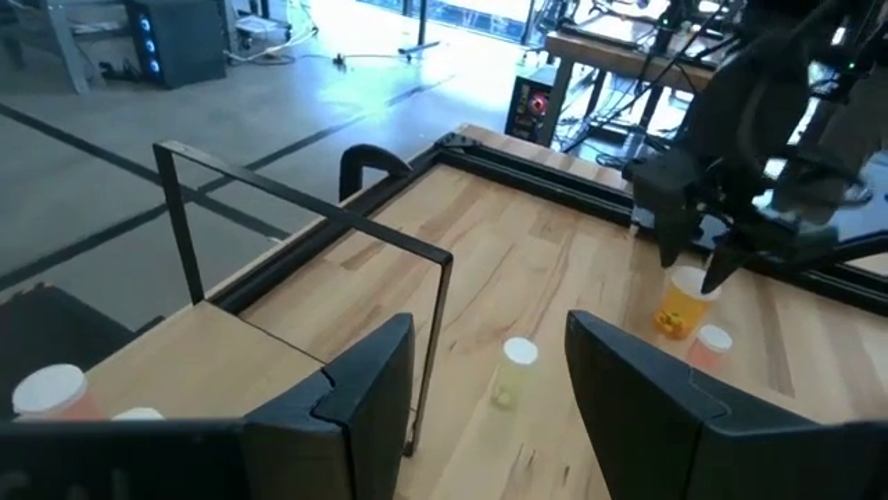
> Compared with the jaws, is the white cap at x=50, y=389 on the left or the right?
Left
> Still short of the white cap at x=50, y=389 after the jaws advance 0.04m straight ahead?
Yes
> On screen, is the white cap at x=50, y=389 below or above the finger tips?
Below
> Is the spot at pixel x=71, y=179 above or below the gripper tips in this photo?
Above
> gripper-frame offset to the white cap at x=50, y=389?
Left 0.202m, then down 0.079m, then forward 0.082m
